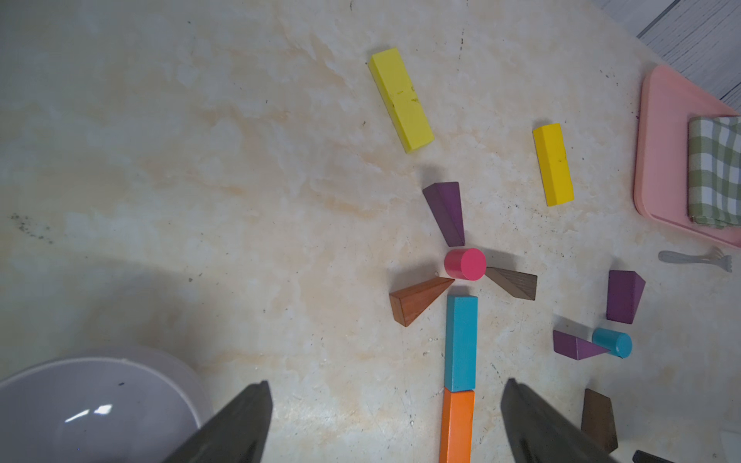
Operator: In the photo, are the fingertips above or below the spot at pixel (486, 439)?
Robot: above
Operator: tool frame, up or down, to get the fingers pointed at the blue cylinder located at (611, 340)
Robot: down
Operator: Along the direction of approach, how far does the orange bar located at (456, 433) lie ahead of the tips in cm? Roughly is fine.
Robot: around 9 cm
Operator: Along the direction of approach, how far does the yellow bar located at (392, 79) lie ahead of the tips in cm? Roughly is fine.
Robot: around 23 cm
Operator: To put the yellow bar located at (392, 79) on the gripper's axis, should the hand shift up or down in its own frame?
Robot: up
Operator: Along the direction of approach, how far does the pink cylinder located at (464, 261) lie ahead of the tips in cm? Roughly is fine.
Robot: around 15 cm
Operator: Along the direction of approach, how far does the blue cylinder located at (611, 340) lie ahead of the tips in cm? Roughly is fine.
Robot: around 17 cm
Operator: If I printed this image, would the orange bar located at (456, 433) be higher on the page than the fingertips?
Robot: no
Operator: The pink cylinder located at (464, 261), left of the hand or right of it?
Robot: right
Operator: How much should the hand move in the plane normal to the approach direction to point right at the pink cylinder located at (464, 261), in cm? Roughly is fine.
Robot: right by 8 cm, then down by 4 cm
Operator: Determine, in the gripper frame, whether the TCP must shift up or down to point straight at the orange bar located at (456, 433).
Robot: down
